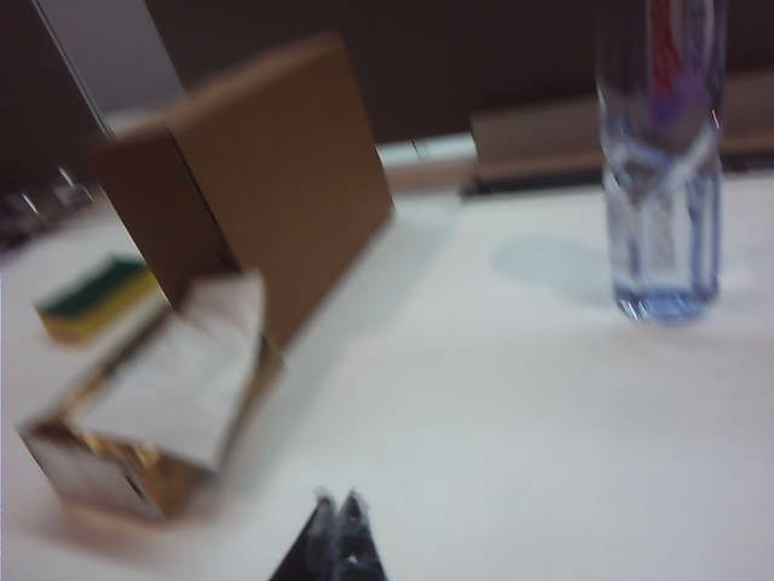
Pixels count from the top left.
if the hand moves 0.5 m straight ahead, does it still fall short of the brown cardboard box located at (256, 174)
no
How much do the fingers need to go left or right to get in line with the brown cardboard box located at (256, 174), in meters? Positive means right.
-0.098
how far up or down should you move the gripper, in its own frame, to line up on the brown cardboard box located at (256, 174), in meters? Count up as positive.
-0.058
